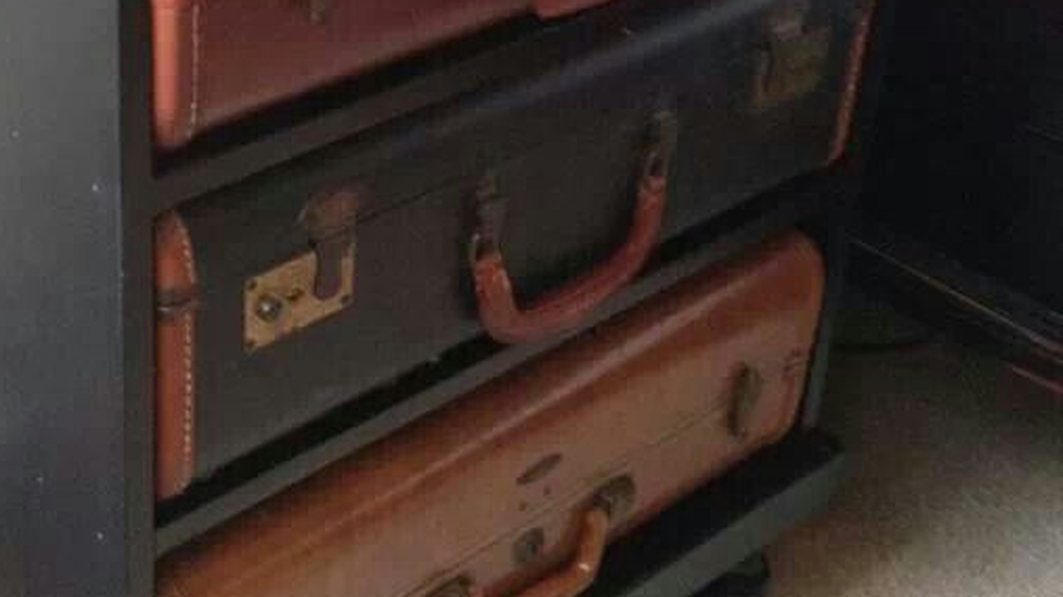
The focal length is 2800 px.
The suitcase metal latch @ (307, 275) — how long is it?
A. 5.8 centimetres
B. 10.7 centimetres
B
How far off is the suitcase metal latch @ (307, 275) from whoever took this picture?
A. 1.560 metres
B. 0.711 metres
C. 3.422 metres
A
